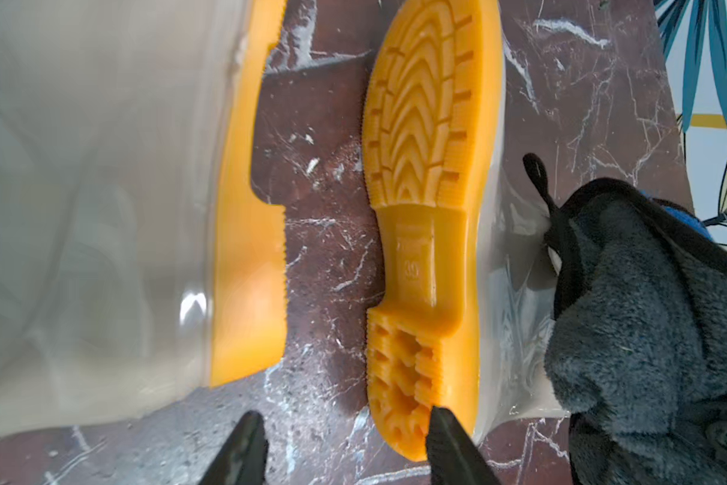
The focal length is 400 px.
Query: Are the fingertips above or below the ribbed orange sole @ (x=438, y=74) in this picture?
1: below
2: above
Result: 1
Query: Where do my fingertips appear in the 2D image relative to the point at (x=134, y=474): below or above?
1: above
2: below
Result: 1
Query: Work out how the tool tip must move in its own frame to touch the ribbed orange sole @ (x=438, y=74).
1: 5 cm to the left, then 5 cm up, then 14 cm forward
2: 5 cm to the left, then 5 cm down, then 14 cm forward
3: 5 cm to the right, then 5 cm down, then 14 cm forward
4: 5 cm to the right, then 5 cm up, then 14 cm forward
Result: 4
